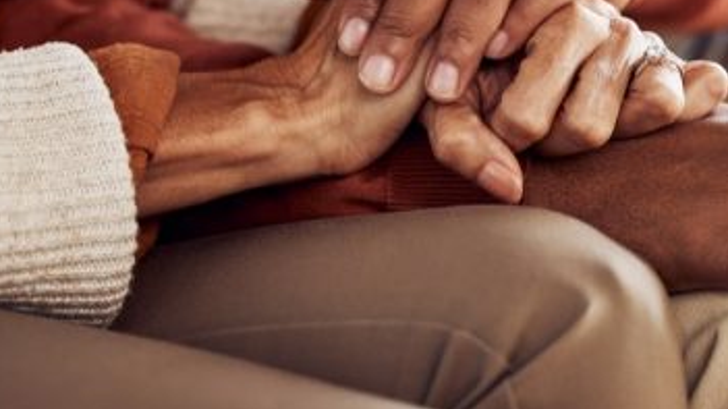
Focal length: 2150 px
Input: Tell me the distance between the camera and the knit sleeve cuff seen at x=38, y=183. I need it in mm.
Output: About 899 mm.
